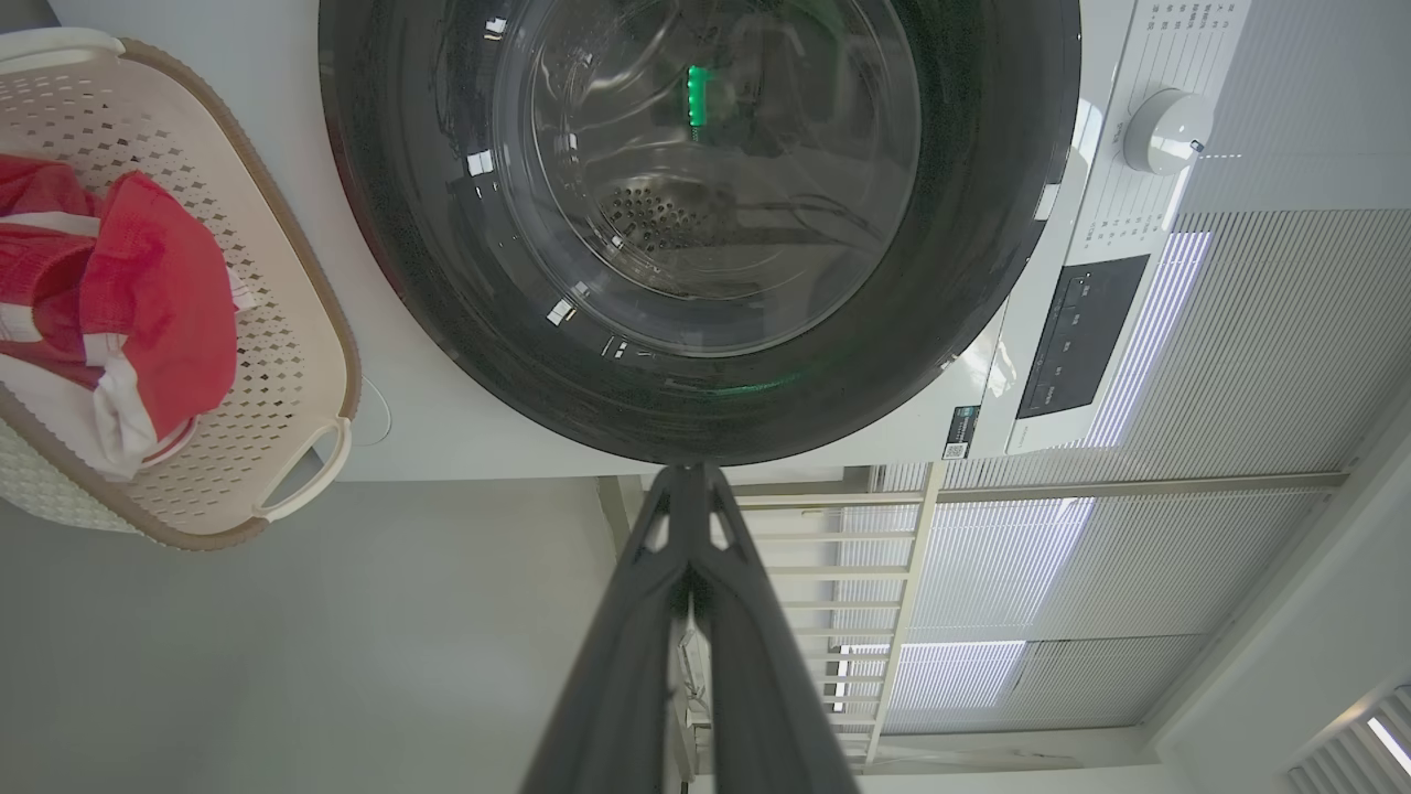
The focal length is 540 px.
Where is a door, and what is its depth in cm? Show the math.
Location: (971, 276)
Opposite edges: (363, 232), (1040, 232)
Apparent size = 1040 - 363 = 677 px
Physical size ≈ 46.6 cm
Distance = focal length × physical size / apparent size = 540 × 46.6 / 677 = 37.2 cm
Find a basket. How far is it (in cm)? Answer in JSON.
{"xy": [321, 321], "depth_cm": 44.5}
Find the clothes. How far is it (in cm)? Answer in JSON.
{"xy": [164, 298], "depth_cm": 30.9}
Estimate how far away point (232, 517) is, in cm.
34.5
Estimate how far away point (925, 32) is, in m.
0.316
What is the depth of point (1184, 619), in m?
2.062
